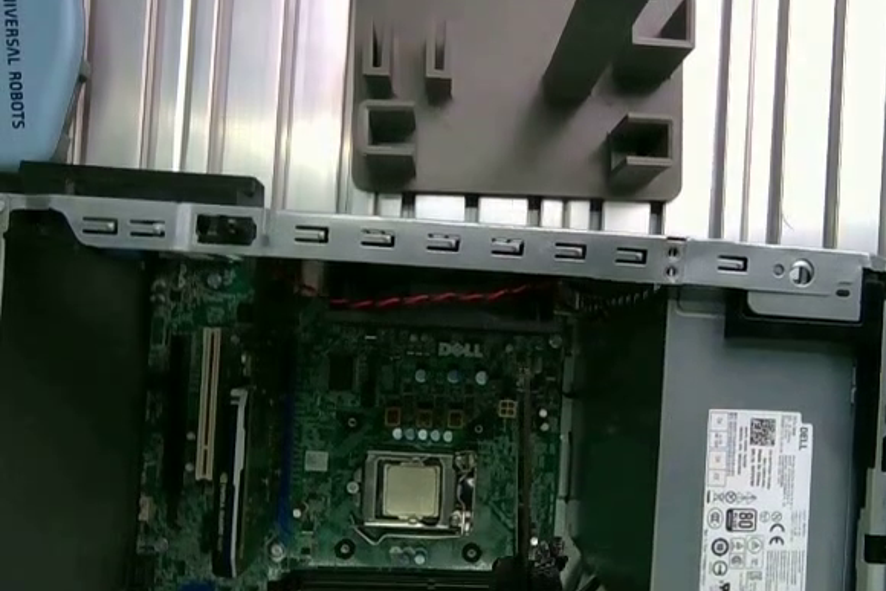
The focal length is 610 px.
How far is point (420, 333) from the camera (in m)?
0.361
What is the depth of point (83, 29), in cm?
33.0
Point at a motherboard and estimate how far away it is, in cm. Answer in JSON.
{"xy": [333, 446], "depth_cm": 35.6}
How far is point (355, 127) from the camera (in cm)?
36.7
